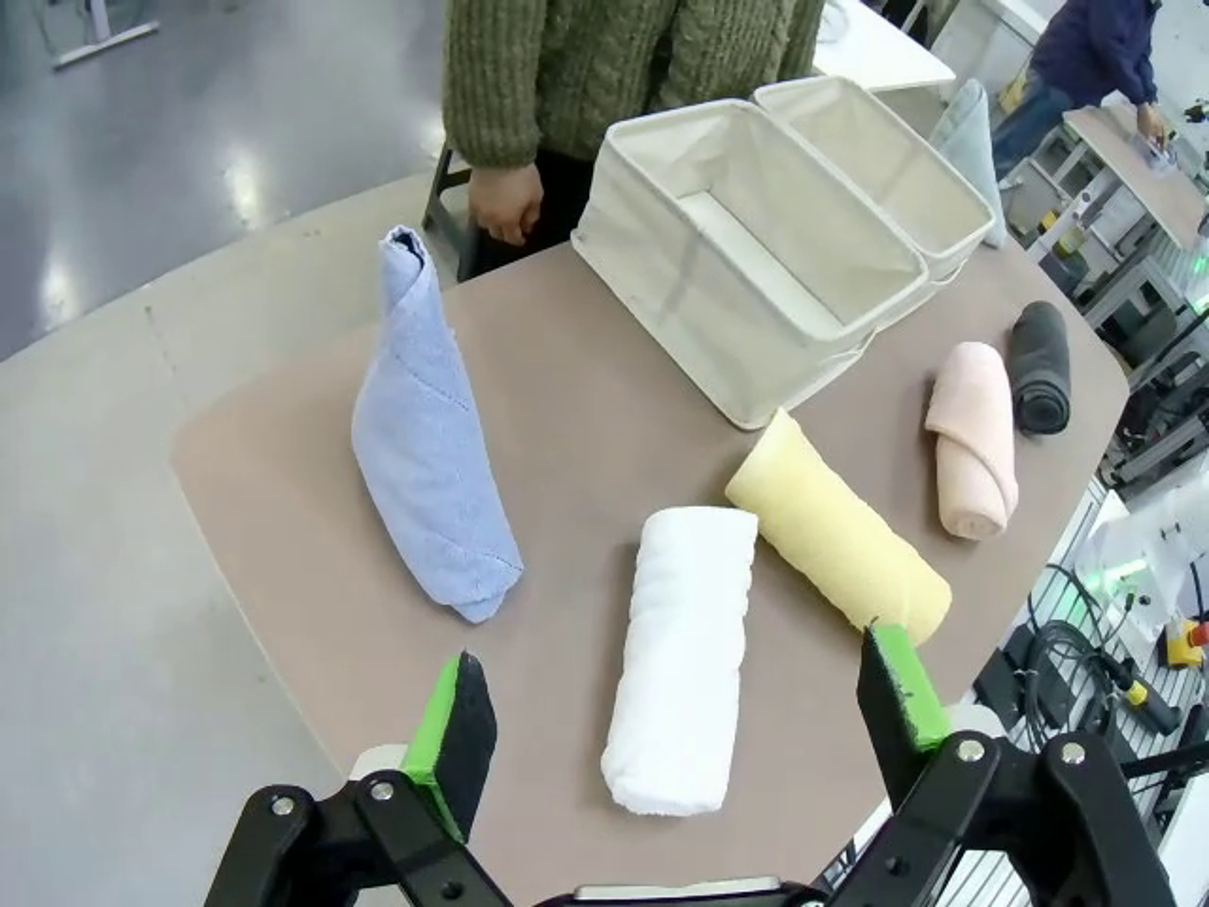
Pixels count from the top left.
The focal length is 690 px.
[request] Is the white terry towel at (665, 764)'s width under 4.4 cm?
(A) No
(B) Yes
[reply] A
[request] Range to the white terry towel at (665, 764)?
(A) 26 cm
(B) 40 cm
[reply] B
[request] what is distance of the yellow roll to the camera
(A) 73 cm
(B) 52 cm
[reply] B
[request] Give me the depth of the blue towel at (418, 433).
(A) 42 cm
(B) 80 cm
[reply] A
